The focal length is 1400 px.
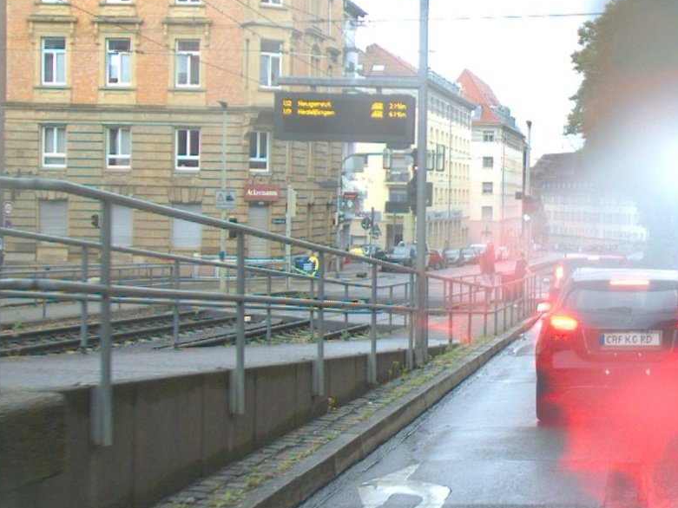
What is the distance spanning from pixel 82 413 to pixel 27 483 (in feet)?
2.44

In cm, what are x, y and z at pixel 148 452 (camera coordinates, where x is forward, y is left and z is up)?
(768, 100, -101)

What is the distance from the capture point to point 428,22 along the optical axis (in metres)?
16.7

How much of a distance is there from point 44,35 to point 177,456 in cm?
6184

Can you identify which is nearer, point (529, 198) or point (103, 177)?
point (529, 198)

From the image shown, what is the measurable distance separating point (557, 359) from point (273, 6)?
54904mm

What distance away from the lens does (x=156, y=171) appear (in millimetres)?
66929

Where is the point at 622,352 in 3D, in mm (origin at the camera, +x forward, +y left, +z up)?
(12291, -2510, -842)

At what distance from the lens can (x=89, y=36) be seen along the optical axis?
6744cm

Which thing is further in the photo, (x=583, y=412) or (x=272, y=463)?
(x=583, y=412)

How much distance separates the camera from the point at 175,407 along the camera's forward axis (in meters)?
8.08

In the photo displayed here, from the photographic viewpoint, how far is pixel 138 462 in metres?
7.55

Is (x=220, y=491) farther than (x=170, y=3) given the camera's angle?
No

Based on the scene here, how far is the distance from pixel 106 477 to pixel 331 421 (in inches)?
199

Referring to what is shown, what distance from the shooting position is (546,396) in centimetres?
1240

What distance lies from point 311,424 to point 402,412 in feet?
5.28

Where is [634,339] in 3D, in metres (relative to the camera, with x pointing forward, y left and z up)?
(12.26, -2.61, -0.73)

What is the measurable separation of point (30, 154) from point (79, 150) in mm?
2313

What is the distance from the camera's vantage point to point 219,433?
8.92 meters

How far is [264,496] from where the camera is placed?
8504 millimetres

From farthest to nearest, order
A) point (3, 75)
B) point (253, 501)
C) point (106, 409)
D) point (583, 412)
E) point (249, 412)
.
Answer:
point (3, 75) → point (583, 412) → point (249, 412) → point (253, 501) → point (106, 409)

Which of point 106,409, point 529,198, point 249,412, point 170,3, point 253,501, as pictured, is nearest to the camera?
point 106,409

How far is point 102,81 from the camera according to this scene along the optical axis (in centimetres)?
6736
